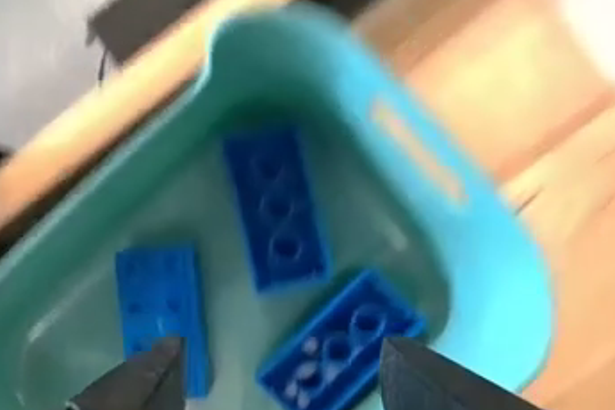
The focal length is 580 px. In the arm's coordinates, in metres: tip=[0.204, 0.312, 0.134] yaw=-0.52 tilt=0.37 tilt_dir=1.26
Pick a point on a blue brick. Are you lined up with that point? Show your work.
Blue brick: at (286, 248)
Spot straight below the gripper: (293, 311)
Gap right in the picture ≈ -0.002 m
Gap up in the picture ≈ 0.026 m
Picture right, in the arm's axes = (cos(yaw), sin(yaw)) = (cos(-0.52), sin(-0.52)) = (0.868, -0.497)
Picture up, in the arm's axes = (-sin(yaw), cos(yaw)) = (0.497, 0.868)
Move = gap right × picture right + gap up × picture up = -0.002 × (0.868, -0.497) + 0.026 × (0.497, 0.868) = (0.011, 0.024) m
Target = tip + move = (0.204, 0.312) + (0.011, 0.024) = (0.215, 0.336) m
Length of the move = √(0.011² + 0.024²) = 0.026 m
Lined up (within 0.02 m)? 0.026 ≥ 0.02, so no
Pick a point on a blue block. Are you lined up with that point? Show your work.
Blue block: at (318, 375)
Spot straight below the gripper: (293, 311)
Gap right in the picture ≈ 0.009 m
Gap up in the picture ≈ -0.025 m
Picture right, in the arm's axes = (cos(yaw), sin(yaw)) = (cos(-0.52), sin(-0.52)) = (0.868, -0.497)
Picture up, in the arm's axes = (-sin(yaw), cos(yaw)) = (0.497, 0.868)
Move = gap right × picture right + gap up × picture up = 0.009 × (0.868, -0.497) + (-0.025) × (0.497, 0.868) = (-0.005, -0.026) m
Target = tip + move = (0.204, 0.312) + (-0.005, -0.026) = (0.199, 0.286) m
Length of the move = √((-0.005)² + (-0.026)²) = 0.026 m
Lined up (within 0.02 m)? 0.026 ≥ 0.02, so no
